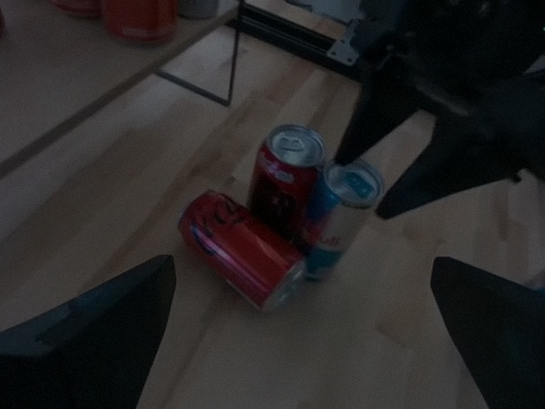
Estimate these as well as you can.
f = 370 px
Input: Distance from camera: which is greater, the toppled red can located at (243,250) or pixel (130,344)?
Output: The toppled red can located at (243,250) is the more distant one.
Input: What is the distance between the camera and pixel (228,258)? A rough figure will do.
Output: About 33 centimeters from the camera.
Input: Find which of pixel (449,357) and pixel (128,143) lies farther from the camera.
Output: That would be pixel (128,143).
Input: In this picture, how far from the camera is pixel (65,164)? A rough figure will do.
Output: Roughly 42 centimeters.
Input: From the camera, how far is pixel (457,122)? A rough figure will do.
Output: Depth: 20 centimeters.
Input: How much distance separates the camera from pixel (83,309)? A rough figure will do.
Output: Looks like 7 centimeters.
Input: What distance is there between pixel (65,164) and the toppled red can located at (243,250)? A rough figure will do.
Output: Estimated: 25 centimeters.
